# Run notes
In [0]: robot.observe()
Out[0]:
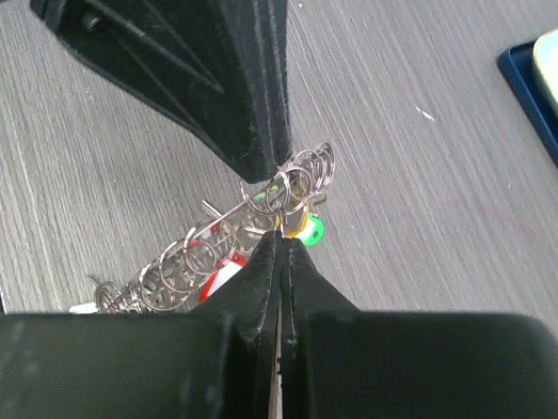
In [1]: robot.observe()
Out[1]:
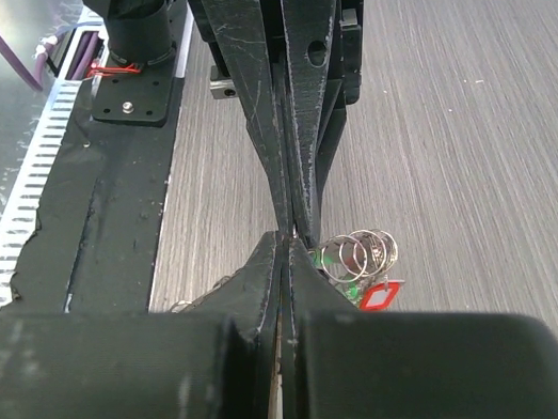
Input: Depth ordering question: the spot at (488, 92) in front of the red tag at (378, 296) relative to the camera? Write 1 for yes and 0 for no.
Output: 0
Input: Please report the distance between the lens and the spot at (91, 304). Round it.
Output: 31 centimeters.
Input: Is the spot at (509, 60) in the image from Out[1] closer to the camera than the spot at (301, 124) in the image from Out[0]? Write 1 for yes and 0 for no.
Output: 0
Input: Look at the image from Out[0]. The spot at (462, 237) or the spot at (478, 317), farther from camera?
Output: The spot at (462, 237).
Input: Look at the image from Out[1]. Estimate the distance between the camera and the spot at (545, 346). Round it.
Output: 3 centimeters.
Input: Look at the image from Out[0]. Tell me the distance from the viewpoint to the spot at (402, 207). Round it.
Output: 36 centimeters.
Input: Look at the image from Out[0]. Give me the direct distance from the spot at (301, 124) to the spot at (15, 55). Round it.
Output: 22 centimeters.
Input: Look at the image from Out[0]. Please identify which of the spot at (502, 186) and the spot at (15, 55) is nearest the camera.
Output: The spot at (15, 55).
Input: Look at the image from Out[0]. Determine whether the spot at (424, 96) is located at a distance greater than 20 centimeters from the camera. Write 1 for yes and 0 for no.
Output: 1
